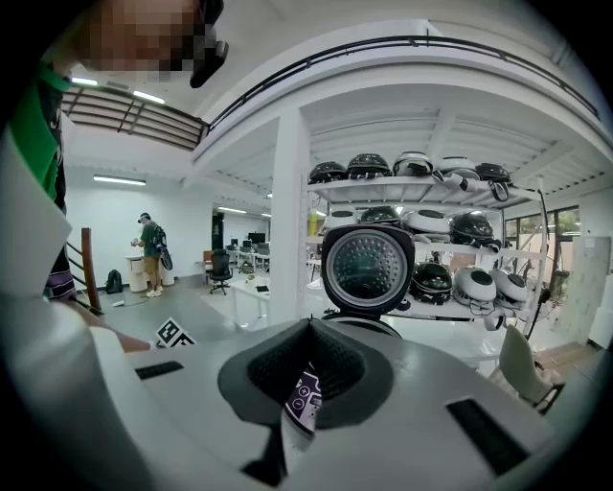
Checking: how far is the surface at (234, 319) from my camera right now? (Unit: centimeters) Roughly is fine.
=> 199 cm
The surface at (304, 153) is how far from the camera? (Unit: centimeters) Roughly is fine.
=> 118 cm
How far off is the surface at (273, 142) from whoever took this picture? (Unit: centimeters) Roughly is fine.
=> 169 cm
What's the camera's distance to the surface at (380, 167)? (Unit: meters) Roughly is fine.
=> 0.86 m
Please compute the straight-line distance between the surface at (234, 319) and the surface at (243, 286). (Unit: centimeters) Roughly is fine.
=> 66 cm
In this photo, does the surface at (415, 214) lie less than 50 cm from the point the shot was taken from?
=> no
